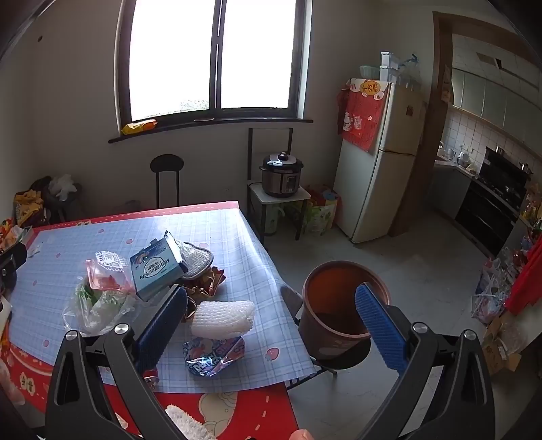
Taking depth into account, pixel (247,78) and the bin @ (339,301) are 160.8 centimetres apart.
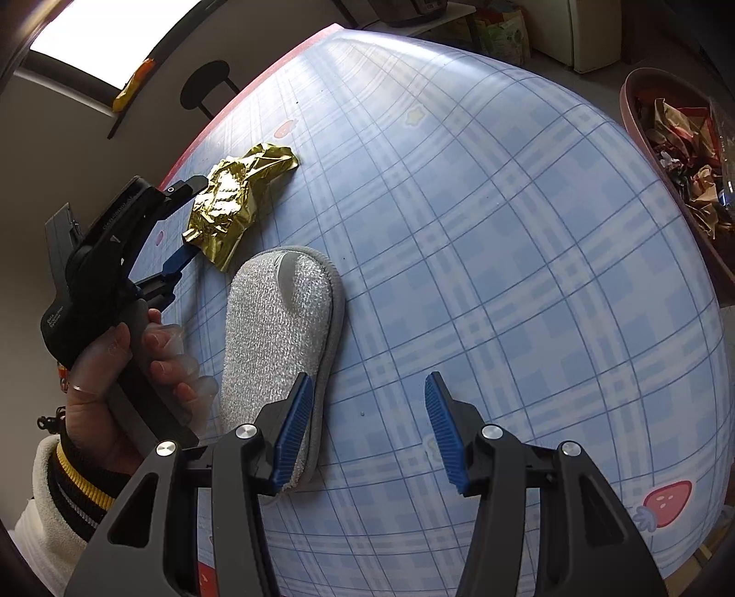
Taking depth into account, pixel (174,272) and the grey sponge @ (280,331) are 15.2 centimetres apart.
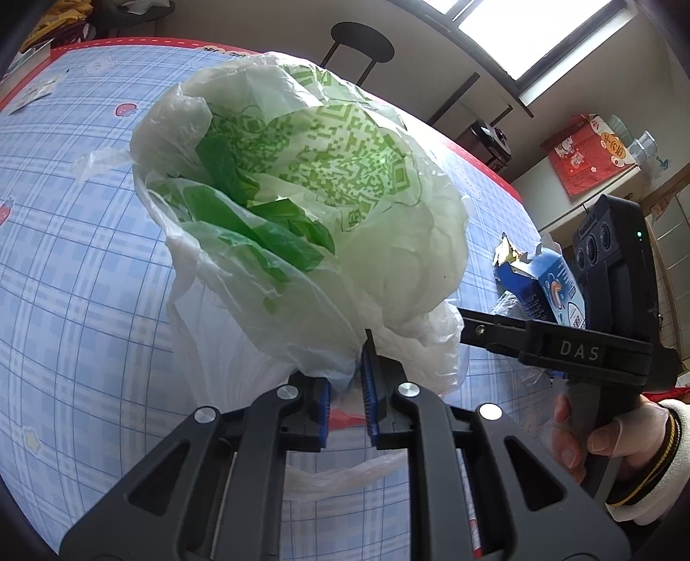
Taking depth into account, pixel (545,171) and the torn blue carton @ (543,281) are 166.3 centimetres apart.
